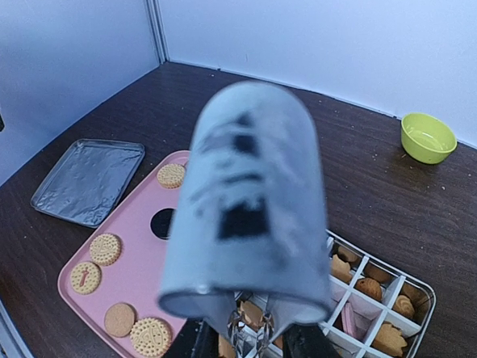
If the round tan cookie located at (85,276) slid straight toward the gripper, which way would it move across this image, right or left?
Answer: right
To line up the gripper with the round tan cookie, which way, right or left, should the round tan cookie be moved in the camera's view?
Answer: right
